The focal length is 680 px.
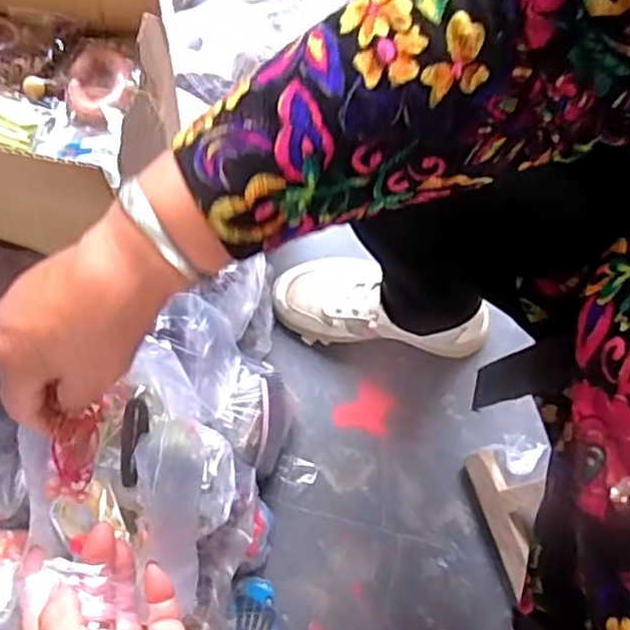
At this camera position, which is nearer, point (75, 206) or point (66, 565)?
point (66, 565)

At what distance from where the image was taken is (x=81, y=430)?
1.237 feet

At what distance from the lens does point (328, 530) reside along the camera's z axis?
0.726 m

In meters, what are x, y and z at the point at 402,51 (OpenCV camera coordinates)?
(0.034, -0.107, 0.291)

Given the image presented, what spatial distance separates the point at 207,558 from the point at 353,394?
0.264 m

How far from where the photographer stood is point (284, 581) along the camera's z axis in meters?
0.703

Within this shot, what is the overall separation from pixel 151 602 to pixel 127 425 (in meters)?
0.177

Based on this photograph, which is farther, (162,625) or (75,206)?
(75,206)

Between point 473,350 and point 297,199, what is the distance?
526mm

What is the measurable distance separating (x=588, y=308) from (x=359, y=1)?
163mm

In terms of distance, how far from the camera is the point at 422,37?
28.9cm

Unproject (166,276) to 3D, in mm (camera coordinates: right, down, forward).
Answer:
(-69, -17, 305)

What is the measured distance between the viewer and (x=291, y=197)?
0.998 feet

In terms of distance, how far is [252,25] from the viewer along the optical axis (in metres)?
0.851

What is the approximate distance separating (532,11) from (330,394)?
1.786ft

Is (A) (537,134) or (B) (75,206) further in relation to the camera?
(B) (75,206)

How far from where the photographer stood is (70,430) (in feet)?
1.214

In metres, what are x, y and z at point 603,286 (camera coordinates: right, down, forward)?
(0.113, -0.010, 0.282)

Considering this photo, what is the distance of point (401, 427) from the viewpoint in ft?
2.542

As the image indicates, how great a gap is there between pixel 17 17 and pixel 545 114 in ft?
1.270

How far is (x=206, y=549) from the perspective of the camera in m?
0.605
